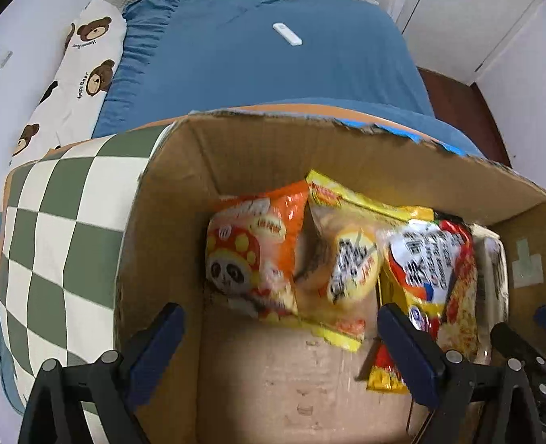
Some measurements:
What's the distance to pixel [406, 291] from the camera position? Answer in a sentence.
I'd say 16.4 centimeters.
Say the depth of pixel [293, 223]. Tell me briefly.
Roughly 15.9 centimeters from the viewpoint.
Determine whether pixel [340, 421] is located at a distance greater than 37 centimeters from the camera. Answer yes or no.
No.
Tell me how far into the scene pixel [248, 40] sits, measured from the camera. Tell me briefly.
Somewhere near 72.1 centimeters.
